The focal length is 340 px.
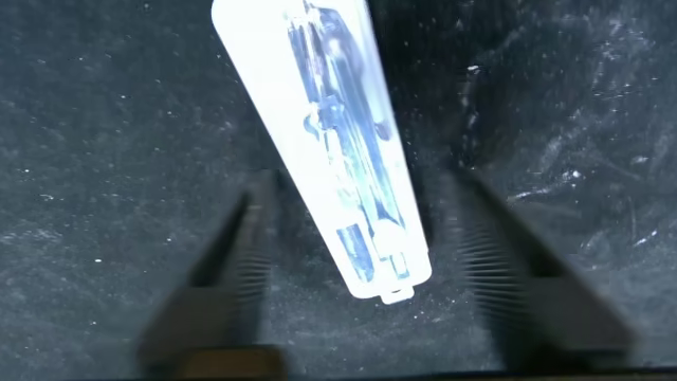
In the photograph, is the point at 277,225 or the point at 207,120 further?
the point at 277,225

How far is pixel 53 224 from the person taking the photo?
4.86 inches

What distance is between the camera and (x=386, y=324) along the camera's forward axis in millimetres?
186

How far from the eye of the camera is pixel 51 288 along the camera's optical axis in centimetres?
14.2

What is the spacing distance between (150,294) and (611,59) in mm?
196

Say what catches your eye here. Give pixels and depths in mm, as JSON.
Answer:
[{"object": "white plastic case", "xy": [328, 138], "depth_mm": 103}]

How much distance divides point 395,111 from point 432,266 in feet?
0.27

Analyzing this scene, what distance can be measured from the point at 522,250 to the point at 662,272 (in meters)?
0.17

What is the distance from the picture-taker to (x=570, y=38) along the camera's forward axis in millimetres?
102

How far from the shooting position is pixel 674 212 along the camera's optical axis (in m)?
0.15

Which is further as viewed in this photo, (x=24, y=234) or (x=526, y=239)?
(x=24, y=234)

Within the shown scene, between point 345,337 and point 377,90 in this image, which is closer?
point 377,90

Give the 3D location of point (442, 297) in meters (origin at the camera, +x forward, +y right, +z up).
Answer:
(0.176, 0.057, -0.056)

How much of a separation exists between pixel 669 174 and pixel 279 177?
0.518 feet

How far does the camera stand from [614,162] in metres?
0.13

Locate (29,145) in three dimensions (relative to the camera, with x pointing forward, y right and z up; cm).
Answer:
(10.5, -9.4, 1.3)

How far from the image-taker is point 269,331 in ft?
0.58

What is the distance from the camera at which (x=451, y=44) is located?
100 mm
